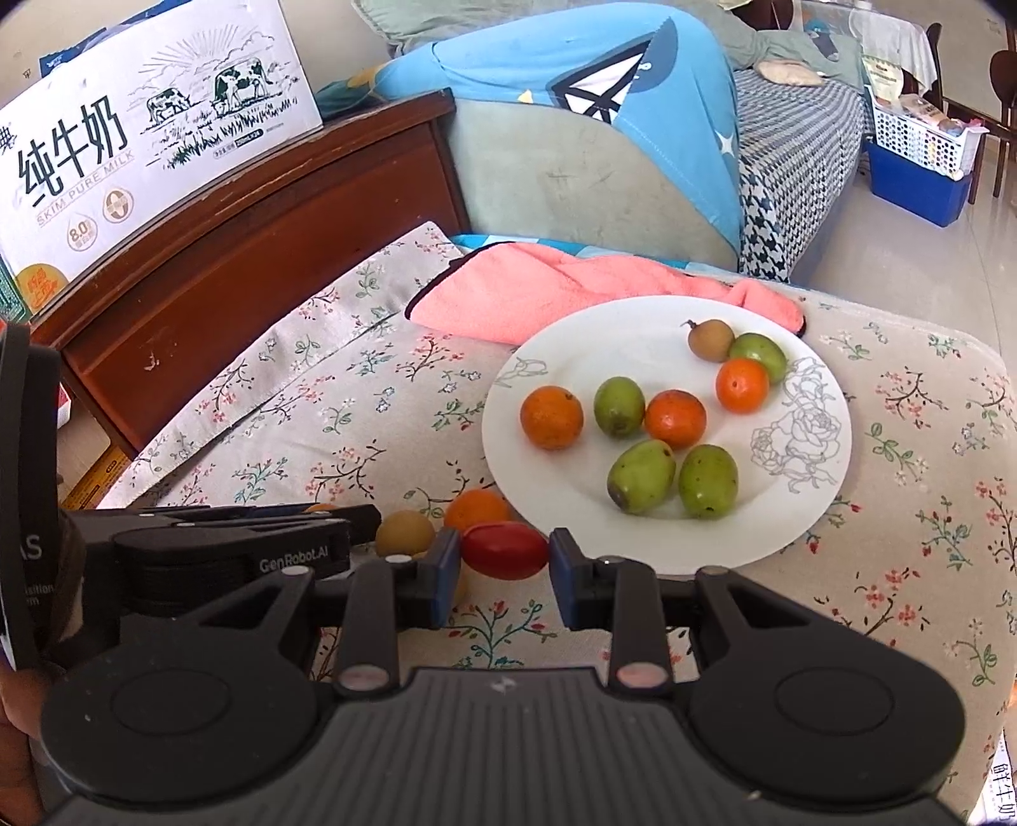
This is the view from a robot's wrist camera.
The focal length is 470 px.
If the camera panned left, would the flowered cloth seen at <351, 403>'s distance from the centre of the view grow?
no
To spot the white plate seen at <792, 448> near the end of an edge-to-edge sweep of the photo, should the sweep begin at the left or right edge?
left
